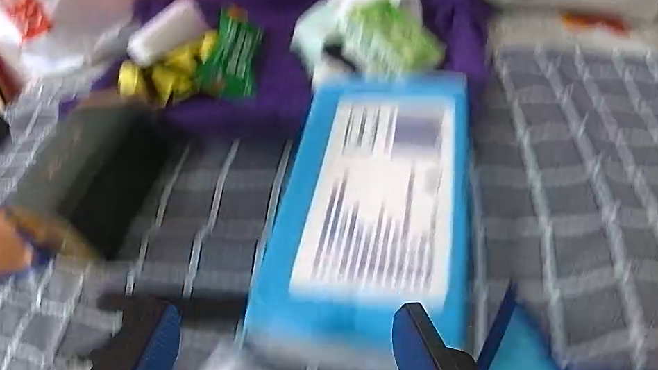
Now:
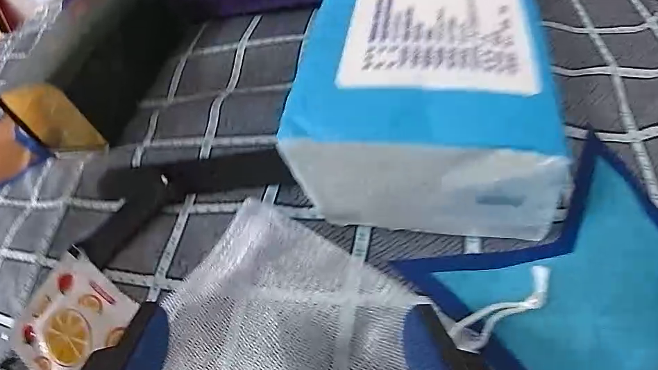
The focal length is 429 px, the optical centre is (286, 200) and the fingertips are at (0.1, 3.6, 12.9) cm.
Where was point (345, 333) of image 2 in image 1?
out of view
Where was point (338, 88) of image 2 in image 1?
[290, 293]
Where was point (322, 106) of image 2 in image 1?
[277, 305]
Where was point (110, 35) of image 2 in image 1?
[105, 166]
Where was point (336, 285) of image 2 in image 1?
out of view
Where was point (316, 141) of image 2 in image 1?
[273, 331]
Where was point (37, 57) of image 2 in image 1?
[40, 177]
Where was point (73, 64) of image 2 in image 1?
[76, 195]
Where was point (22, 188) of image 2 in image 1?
[26, 286]
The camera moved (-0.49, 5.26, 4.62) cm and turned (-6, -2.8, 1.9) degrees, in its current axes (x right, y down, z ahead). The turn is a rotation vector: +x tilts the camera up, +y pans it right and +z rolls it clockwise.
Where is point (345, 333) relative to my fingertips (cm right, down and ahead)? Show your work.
In image 1: out of view, so can't triangulate
Estimated depth ≈ 14.5 cm
Right of the camera ≈ 2.1 cm
Down from the camera ≈ 4.7 cm
Offset = (right, down, depth) - fingertips = (2.1, 4.7, 14.5) - (0.1, 3.6, 12.9) = (2.0, 1.1, 1.6) cm
Between the fingers? maybe
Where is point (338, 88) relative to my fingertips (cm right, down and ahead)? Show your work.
In image 1: (290, 293)
Lens distortion: small
Corrected for the turn = (290, 293) rotated by (6, 2.8, -1.9) degrees = (313, 246)
Shift in y = 246 - 88 = 158 px
Pixels from centre = 246 - 200 = 46 px
Depth = (focal length × move down - pixels from centre × move ahead) / shift = (429 × 5.26 - 46 × 4.62) / 158 = (2256.54 - 212.52) / 158 = 2044.02 / 158 = 12.9 cm
Right of the camera = (x - centre x) × depth / focal length = (338 - 286) × 12.9 / 429 = 1.6 cm
Down from the camera = (y - centre y) × depth / focal length = (88 - 200) × 12.9 / 429 = -3.4 cm
Offset = (right, down, depth) - fingertips = (1.6, -3.4, 12.9) - (0.1, 3.6, 12.9) = (1.5, -7.0, 0.0) cm
Between the fingers? no
